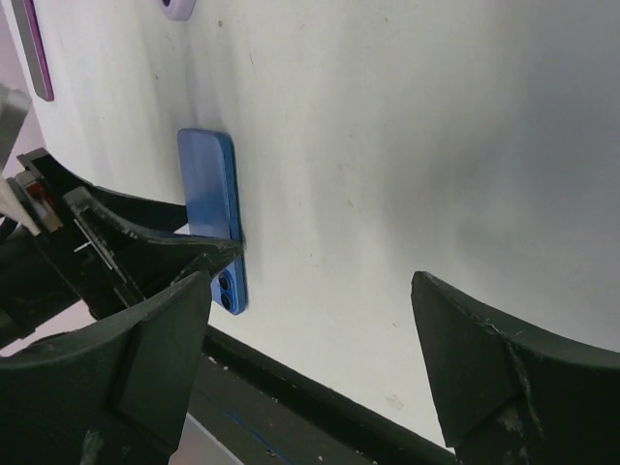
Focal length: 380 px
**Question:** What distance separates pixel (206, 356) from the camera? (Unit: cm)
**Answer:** 40.4cm

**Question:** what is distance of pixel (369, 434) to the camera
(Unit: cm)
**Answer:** 25.6cm

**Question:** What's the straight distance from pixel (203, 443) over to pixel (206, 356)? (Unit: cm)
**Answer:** 17.4cm

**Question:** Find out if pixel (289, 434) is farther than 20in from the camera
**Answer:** nope

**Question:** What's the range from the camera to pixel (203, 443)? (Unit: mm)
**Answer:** 494mm

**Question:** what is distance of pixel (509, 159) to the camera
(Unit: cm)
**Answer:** 14.1cm

